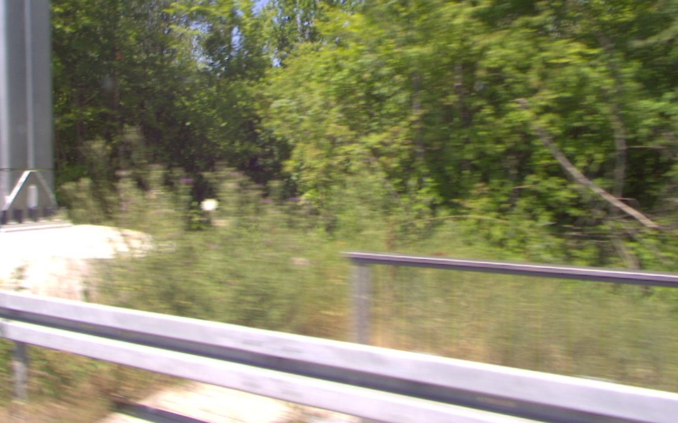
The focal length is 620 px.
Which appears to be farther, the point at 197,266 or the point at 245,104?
the point at 245,104

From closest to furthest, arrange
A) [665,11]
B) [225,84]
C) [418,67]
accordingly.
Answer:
[418,67], [665,11], [225,84]

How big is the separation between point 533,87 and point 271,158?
5355 mm

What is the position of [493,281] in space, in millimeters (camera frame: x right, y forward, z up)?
(1364, 5904, -601)

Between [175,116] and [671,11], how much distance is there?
28.3ft

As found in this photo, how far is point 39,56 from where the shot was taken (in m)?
7.09

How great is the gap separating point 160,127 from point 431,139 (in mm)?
5465

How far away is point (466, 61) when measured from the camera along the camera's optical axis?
8881mm

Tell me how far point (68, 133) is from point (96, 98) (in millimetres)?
1372

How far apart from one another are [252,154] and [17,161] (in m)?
5.78

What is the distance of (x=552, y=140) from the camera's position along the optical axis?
899cm

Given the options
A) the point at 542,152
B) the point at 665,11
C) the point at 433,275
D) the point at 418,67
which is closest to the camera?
the point at 433,275

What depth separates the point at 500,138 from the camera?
8.61 meters

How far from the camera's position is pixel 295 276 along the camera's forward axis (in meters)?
4.77

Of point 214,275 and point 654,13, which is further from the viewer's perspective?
point 654,13

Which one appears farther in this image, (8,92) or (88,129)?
(88,129)

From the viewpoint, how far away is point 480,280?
5.94 metres

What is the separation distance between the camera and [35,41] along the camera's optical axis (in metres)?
7.05

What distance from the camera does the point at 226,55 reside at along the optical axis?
13.8 m

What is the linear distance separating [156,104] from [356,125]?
4.27 metres

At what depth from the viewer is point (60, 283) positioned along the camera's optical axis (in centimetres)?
481

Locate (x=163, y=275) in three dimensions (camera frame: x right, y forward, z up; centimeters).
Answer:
(-128, 439, -45)

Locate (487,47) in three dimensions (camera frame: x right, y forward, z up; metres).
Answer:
(1.87, 8.25, 2.03)
